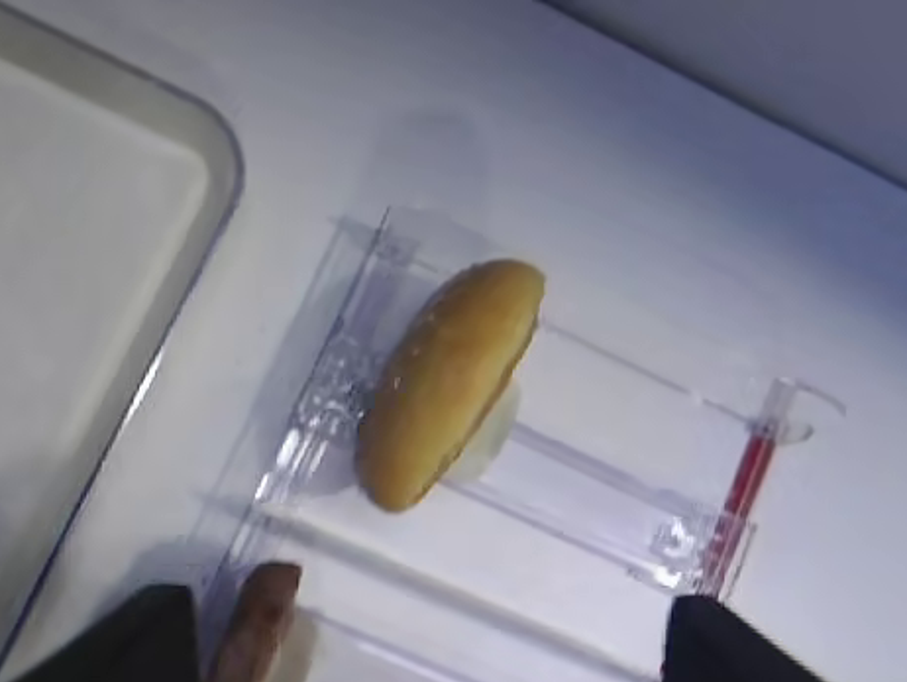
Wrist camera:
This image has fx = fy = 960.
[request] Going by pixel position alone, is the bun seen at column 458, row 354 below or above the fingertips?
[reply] Above.
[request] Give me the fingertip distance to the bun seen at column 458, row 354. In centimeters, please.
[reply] 17 cm.
